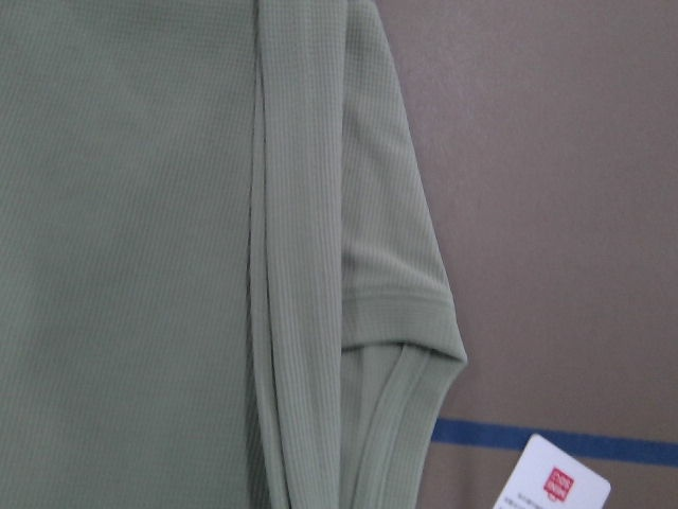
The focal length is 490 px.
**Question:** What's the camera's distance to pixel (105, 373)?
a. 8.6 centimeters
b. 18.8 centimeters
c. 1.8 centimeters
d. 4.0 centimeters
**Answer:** b

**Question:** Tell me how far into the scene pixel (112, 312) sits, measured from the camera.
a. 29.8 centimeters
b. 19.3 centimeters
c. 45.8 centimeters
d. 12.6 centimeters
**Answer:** b

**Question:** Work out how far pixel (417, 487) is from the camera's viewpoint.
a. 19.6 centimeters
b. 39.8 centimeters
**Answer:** a

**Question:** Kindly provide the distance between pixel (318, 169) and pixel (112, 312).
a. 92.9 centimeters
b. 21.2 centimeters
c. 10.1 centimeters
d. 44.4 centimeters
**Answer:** c

